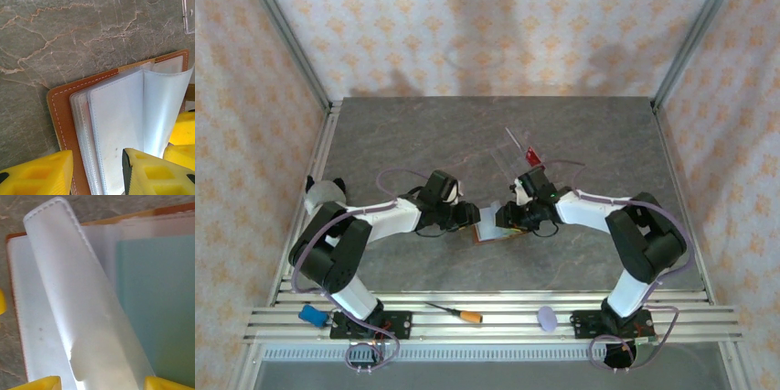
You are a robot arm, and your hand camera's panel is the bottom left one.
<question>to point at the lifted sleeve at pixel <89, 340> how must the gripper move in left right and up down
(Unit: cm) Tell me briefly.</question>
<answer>Needs 0.6 cm left and 1.7 cm up to point at the lifted sleeve at pixel <89, 340>.</answer>
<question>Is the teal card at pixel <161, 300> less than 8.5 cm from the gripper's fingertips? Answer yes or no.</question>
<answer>yes</answer>
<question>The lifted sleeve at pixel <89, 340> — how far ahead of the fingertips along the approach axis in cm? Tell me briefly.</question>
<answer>1.0 cm from the fingertips.</answer>
